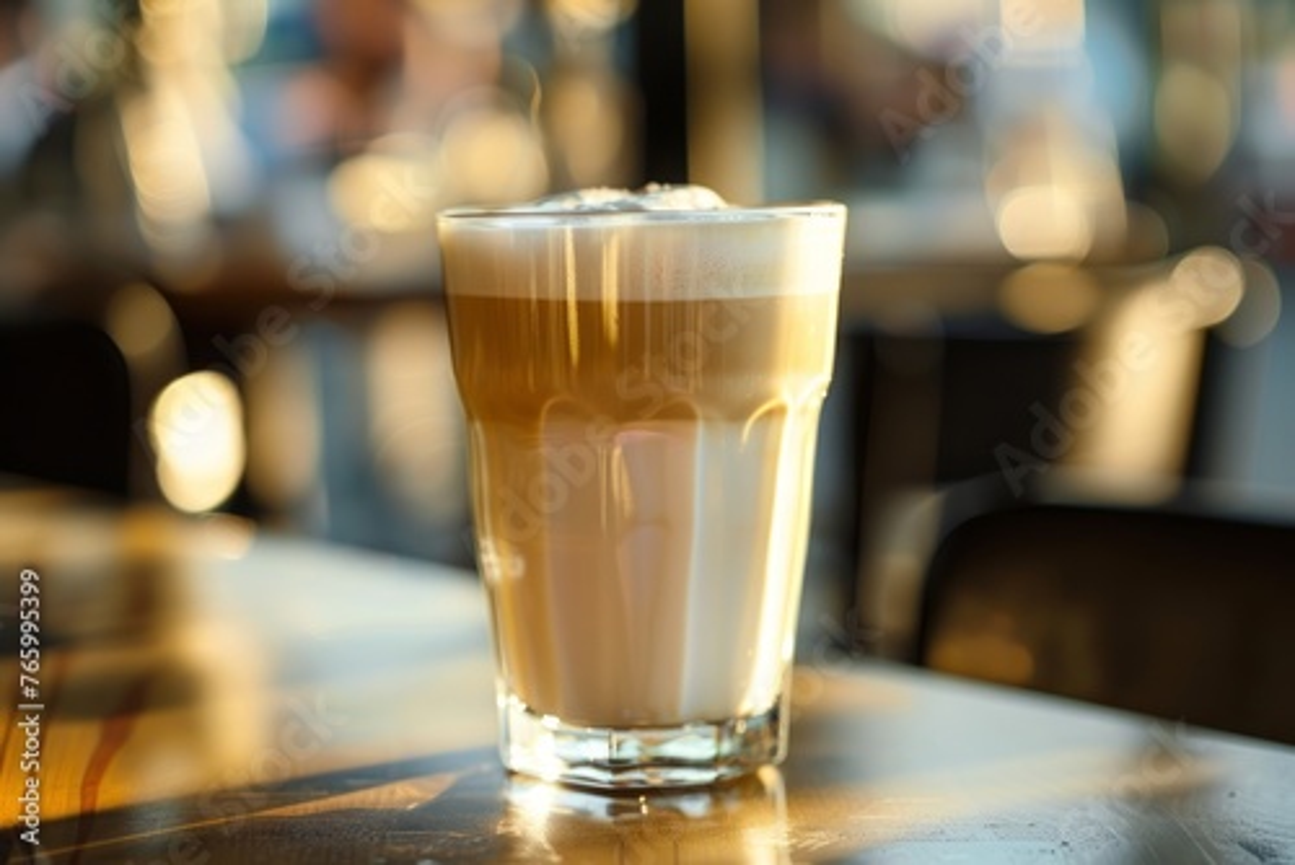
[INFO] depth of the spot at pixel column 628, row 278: 56.0 centimeters
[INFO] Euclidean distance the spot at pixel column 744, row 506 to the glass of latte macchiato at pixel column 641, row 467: 2.6 centimeters
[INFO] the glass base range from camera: 57.5 centimeters
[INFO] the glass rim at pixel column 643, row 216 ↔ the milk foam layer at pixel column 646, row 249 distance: 0.7 centimeters
